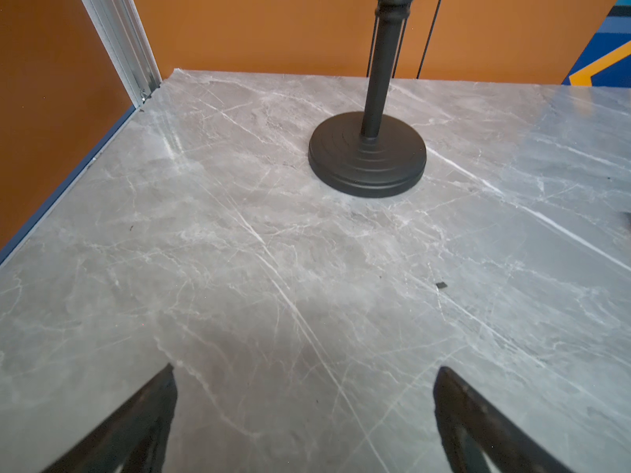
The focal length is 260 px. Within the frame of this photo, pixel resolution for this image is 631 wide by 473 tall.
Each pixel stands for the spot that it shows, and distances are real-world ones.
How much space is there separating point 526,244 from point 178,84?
1.394 feet

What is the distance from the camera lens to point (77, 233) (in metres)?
0.204

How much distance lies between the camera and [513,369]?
156mm

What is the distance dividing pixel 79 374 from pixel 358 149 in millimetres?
247

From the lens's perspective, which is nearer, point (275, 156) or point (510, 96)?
point (275, 156)

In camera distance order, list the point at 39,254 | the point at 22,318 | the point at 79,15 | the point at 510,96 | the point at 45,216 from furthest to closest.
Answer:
the point at 510,96, the point at 79,15, the point at 45,216, the point at 39,254, the point at 22,318

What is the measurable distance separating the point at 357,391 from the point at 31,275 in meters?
0.233

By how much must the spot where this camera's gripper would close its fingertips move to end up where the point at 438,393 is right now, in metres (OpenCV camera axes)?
(0.047, 0.003, 0.001)

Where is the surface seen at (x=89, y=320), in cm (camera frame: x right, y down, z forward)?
(-14.4, 5.0, 16.5)

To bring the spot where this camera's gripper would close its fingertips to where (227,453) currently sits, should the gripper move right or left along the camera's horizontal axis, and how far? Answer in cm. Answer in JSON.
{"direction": "left", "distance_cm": 4.0}

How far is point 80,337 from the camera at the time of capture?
0.520ft

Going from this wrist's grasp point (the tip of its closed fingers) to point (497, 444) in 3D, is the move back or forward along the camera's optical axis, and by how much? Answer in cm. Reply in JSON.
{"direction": "back", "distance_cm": 2.7}

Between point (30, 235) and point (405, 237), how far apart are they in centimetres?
29.6

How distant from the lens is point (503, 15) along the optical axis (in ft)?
1.091

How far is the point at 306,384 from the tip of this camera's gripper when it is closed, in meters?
0.059

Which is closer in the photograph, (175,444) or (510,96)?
(175,444)

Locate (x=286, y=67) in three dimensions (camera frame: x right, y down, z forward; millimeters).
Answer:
(-43, -231, 382)

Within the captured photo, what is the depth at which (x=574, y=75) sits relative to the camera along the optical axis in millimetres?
379

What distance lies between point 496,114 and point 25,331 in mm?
470

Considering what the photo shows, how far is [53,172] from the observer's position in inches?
9.47

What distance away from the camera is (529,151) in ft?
0.919

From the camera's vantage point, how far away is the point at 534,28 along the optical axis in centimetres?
34.1

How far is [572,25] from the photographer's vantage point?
1.109ft

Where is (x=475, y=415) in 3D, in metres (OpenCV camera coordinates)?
(0.045, 0.047, 0.077)

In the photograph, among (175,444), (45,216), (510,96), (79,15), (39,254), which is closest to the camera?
(175,444)

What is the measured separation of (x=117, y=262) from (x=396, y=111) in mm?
319
